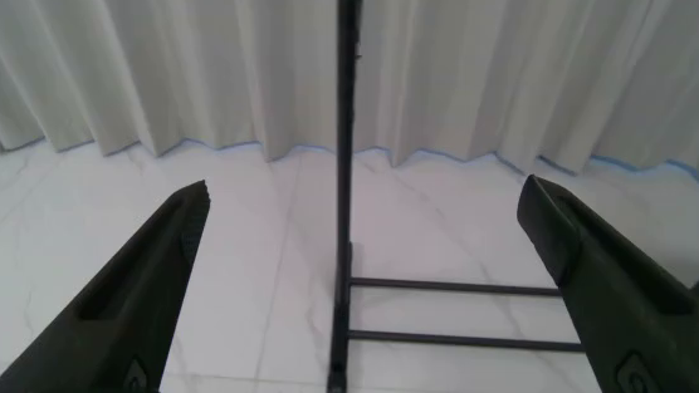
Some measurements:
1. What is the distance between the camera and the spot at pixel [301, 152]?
137.6 cm
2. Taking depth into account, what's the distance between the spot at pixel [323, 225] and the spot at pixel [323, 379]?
43.5 cm
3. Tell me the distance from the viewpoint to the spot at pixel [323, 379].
81.4 cm
